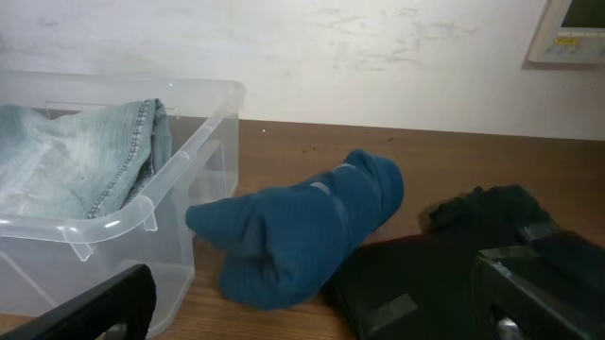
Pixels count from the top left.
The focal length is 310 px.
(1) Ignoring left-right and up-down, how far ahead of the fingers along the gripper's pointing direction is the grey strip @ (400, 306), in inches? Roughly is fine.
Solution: 3 in
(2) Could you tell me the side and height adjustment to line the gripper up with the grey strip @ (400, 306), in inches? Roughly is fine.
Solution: right: 3 in / down: 4 in
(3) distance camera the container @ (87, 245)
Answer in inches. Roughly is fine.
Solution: 7 in
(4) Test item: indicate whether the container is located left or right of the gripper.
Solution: left
